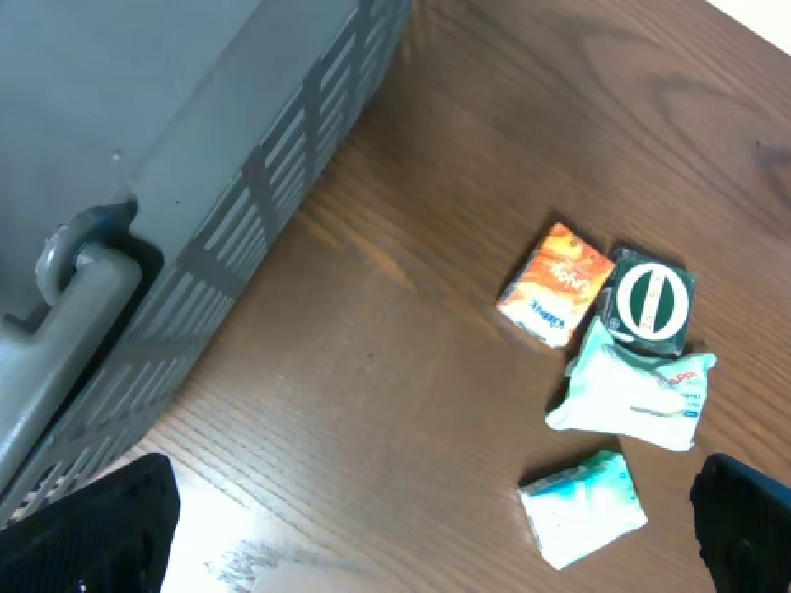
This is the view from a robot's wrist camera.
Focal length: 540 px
Q: Right or left: which way to slide the gripper toward the packet @ column 636, row 394?
A) left
B) right
A: B)
Q: Right or left: which way to slide the gripper toward the grey basket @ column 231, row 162?
A) left
B) right
A: A)
Q: Relative to the claw's center line in the wrist camera, how far up or down is the grey basket?
A) up by 5 centimetres
B) down by 5 centimetres
A: A)
Q: if the hand moves 9 centimetres straight ahead, does it still fall short of the grey basket
A) Yes
B) No
A: B)
